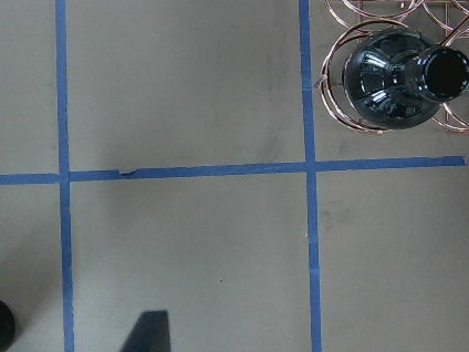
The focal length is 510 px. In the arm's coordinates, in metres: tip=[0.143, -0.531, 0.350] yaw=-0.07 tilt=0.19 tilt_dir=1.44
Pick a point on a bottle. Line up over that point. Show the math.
Bottle: at (398, 76)
Where the gripper would land: (295, 214)
Error right in the image ≈ 0.061 m
Error up in the image ≈ 0.100 m
Image right, in the arm's axes = (cos(yaw), sin(yaw)) = (cos(-0.07), sin(-0.07)) = (0.998, -0.070)
Image up, in the arm's axes = (-sin(yaw), cos(yaw)) = (0.070, 0.998)
Move = error right × image right + error up × image up = 0.061 × (0.998, -0.070) + 0.100 × (0.070, 0.998) = (0.068, 0.096) m
Goal = tip + move = (0.143, -0.531) + (0.068, 0.096) = (0.211, -0.435) m
Distance to move = √(0.068² + 0.096²) = 0.118 m
Lined up before the move (within 0.02 m)? 0.118 ≥ 0.02, so no
